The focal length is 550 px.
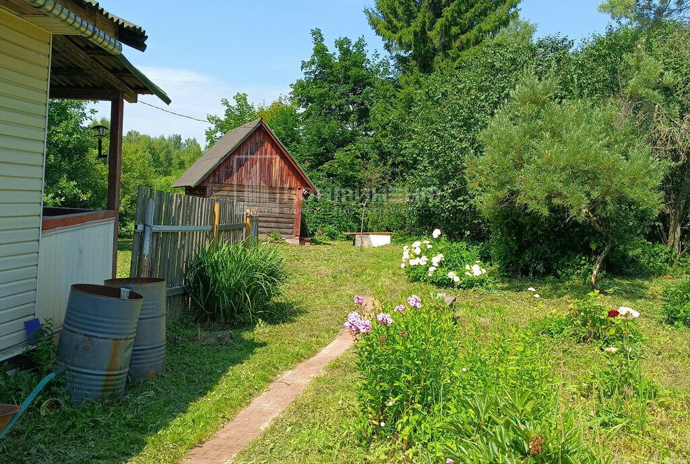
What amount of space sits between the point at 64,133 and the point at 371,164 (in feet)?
46.7

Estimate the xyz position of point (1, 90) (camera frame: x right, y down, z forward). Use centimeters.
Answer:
(-280, -116, 449)

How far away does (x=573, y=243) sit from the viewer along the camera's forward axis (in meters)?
12.8

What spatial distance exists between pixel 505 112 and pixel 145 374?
949cm

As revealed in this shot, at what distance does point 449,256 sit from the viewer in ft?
39.5

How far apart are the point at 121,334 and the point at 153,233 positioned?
245 cm

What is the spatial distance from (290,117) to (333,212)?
529 inches

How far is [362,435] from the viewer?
160 inches

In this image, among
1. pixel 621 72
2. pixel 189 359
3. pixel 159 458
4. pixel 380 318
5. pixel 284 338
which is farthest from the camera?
pixel 621 72

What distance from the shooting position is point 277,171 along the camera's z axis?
22109 millimetres

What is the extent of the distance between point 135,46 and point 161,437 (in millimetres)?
3599

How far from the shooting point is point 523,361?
3.76m

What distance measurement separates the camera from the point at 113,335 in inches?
183

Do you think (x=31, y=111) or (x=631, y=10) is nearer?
(x=31, y=111)

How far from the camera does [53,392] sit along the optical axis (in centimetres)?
445

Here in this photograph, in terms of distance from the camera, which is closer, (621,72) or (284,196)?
(621,72)

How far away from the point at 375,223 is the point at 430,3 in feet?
46.4

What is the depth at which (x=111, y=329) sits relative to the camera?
15.3ft

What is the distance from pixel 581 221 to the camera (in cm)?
1036

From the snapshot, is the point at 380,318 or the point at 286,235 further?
the point at 286,235

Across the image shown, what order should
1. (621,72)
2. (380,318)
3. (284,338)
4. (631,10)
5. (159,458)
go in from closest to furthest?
(159,458), (380,318), (284,338), (621,72), (631,10)

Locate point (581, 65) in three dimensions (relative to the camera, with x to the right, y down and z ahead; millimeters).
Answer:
(6363, -4475, 14820)

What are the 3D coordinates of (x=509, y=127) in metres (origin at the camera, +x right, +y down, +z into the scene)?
(3.13, -2.00, 10.49)
